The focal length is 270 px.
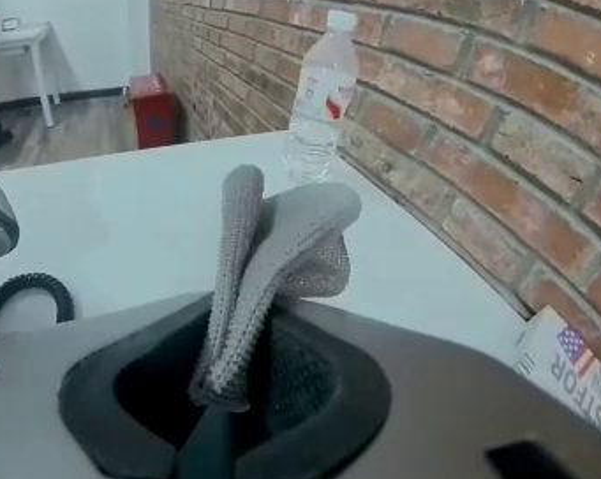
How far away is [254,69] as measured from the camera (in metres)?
0.570

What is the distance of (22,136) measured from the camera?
1222 mm

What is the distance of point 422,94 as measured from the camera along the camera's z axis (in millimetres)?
310

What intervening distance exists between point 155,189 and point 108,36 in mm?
2497

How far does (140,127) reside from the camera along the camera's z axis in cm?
107.5

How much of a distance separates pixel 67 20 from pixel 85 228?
2.594 metres

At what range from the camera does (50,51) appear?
4.104 feet

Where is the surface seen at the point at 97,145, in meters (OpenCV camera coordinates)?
(-1.382, -0.587, 1.401)

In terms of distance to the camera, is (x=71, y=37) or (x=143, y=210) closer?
(x=143, y=210)

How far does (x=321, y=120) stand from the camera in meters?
0.297

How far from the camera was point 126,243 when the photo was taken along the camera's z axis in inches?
9.42

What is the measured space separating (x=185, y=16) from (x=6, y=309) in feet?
4.219

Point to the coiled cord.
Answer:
(27, 303)

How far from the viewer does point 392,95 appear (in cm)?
34.3

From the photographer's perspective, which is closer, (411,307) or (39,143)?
(411,307)

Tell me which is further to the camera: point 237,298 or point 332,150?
point 332,150

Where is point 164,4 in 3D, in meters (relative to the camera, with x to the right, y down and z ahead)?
(-0.771, -1.401, 1.044)

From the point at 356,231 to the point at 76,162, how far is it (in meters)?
0.400
